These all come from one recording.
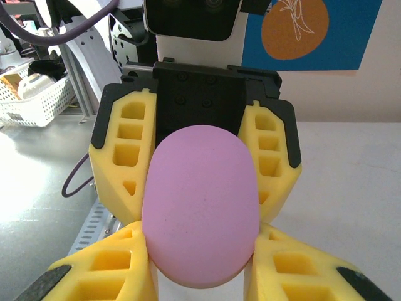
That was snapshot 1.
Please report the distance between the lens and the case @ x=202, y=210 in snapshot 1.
82 millimetres
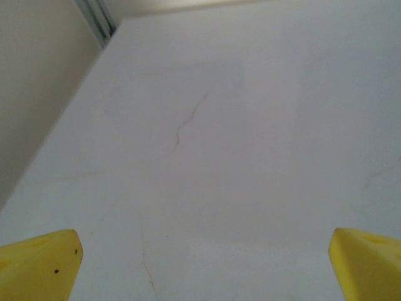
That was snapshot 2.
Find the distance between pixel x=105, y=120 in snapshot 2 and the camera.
318 millimetres
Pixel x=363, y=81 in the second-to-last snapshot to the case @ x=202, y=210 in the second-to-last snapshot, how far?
777 millimetres
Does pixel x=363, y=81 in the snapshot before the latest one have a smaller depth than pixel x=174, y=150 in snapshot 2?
no
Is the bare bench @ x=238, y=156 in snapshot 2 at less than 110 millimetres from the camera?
no
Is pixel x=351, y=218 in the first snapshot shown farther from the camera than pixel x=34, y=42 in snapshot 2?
yes
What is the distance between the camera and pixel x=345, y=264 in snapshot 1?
64 millimetres
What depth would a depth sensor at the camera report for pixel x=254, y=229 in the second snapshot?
201 millimetres
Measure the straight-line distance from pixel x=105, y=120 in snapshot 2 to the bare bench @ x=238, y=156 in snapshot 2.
183 millimetres
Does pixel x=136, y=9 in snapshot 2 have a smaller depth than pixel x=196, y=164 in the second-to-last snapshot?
no
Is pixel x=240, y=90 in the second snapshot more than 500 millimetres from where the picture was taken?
no
